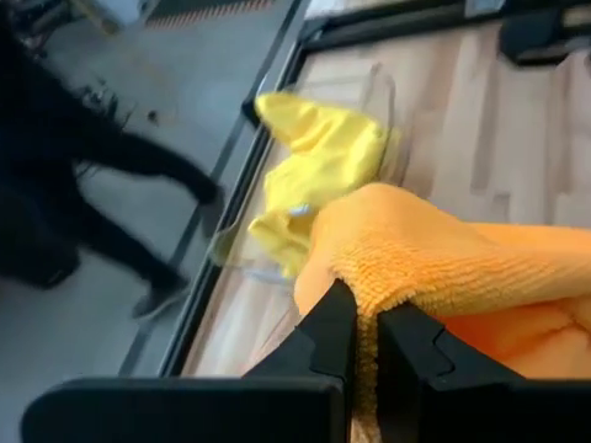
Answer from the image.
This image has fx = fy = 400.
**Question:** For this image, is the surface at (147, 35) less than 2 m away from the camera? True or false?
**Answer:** false

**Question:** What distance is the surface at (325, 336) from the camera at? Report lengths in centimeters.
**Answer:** 7.1

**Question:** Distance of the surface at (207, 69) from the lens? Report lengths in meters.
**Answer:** 2.695

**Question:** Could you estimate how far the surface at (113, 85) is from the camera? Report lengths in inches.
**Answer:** 129.1

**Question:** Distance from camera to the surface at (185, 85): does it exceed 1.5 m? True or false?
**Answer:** true

